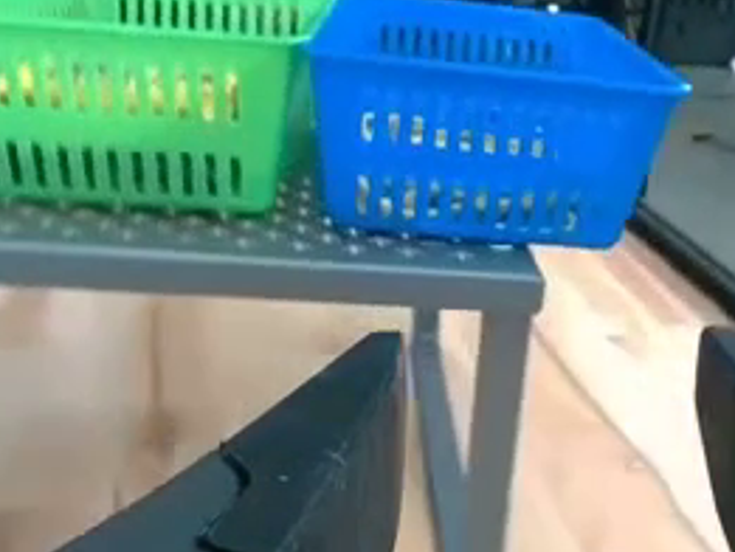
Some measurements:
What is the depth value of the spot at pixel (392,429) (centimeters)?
It's roughly 9.5 centimeters from the lens.
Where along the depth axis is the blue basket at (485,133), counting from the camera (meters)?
The depth is 0.261 meters.
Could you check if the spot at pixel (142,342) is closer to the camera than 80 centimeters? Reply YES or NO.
YES
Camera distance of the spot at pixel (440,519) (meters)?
0.367 meters, roughly.
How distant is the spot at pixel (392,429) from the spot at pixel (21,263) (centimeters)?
I get 19.1 centimeters.
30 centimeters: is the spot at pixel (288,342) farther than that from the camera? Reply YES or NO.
YES
